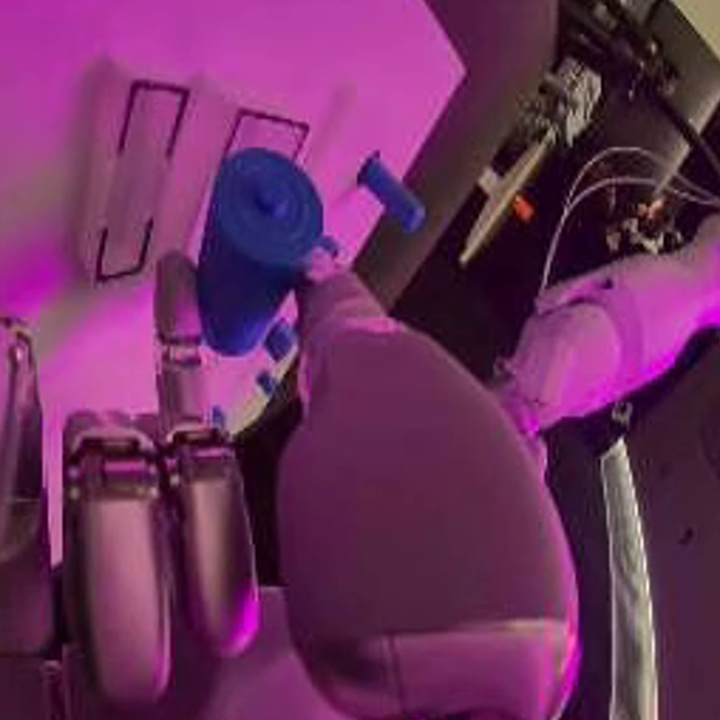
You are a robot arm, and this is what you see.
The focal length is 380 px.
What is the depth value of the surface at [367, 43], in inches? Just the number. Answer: 6.2
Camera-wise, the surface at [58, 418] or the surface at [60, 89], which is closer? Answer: surface at [60, 89]
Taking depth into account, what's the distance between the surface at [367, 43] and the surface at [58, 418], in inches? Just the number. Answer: 8.0
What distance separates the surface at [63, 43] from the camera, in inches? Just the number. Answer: 2.3
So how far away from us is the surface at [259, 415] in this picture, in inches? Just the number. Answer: 18.9
